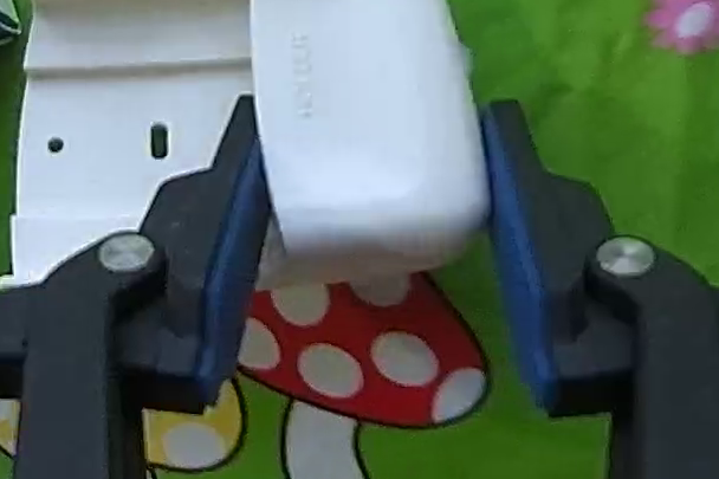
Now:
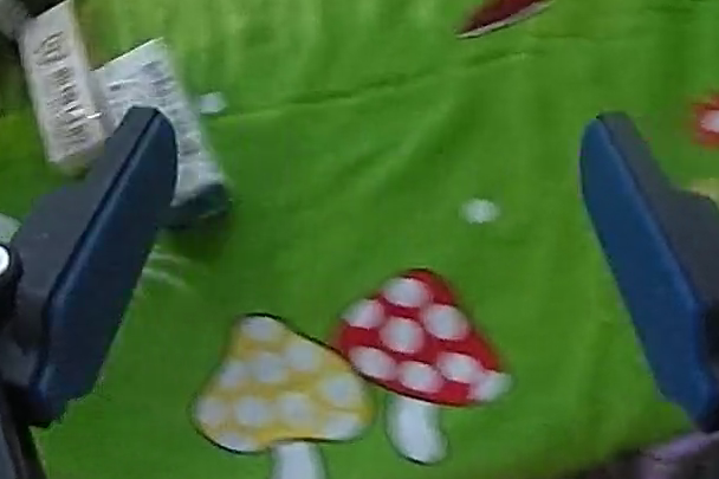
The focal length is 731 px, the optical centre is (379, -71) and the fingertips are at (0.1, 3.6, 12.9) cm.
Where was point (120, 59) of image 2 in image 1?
out of view
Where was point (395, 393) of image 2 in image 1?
[283, 396]
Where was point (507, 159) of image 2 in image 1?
out of view
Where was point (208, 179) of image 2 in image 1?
out of view
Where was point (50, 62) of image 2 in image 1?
out of view
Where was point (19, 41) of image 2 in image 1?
out of view
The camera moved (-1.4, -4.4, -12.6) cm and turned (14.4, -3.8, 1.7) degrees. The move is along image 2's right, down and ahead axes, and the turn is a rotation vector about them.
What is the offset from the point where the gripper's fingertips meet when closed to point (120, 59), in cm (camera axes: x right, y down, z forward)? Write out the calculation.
Same point in image 1: out of view, so can't triangulate
Depth ~ 28.9 cm
Right of the camera ~ -10.9 cm
Down from the camera ~ 5.5 cm
Offset = (right, down, depth) - fingertips = (-10.9, 5.5, 28.9) - (0.1, 3.6, 12.9) = (-11.0, 1.9, 16.0) cm
Would the fingertips close on that exact spot? no
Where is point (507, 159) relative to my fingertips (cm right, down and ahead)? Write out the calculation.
Same point in image 1: out of view, so can't triangulate
Depth ~ 27.1 cm
Right of the camera ~ 5.0 cm
Down from the camera ~ 8.9 cm
Offset = (right, down, depth) - fingertips = (5.0, 8.9, 27.1) - (0.1, 3.6, 12.9) = (4.9, 5.3, 14.2) cm
Would the fingertips close on that exact spot? no
